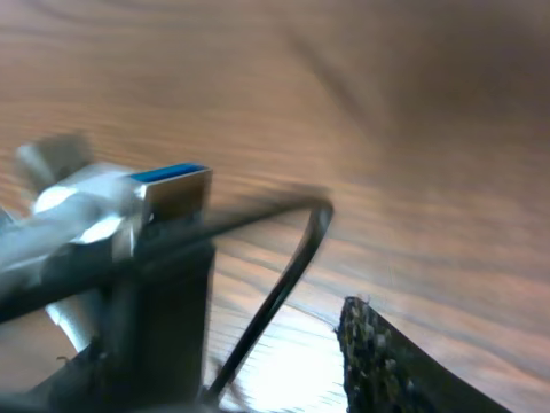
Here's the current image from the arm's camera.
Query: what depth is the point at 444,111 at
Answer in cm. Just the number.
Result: 20.7
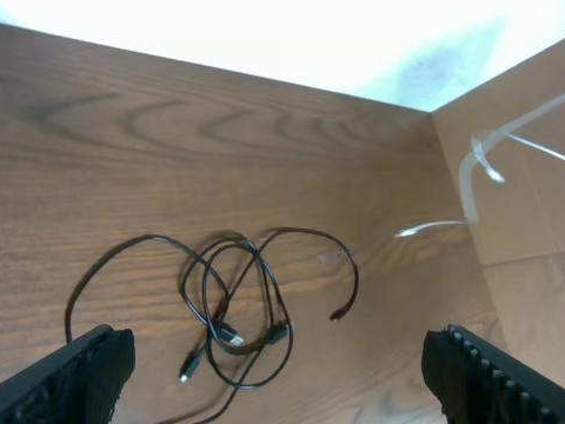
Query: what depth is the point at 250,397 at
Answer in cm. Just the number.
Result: 44.9
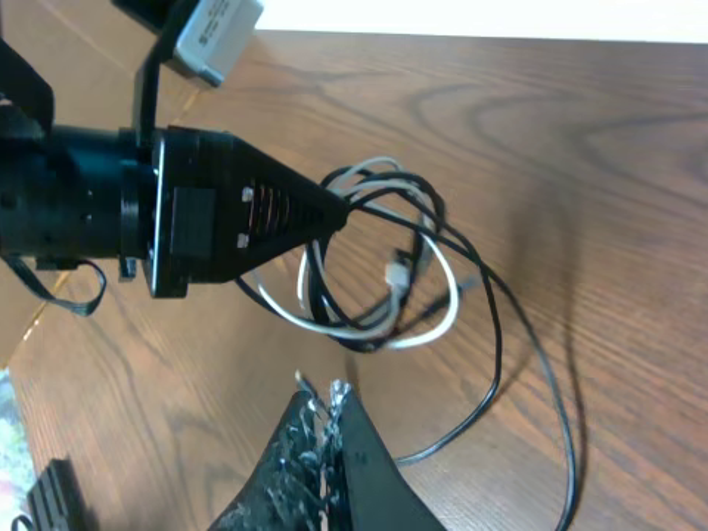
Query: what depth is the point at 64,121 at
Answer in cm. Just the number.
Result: 77.4
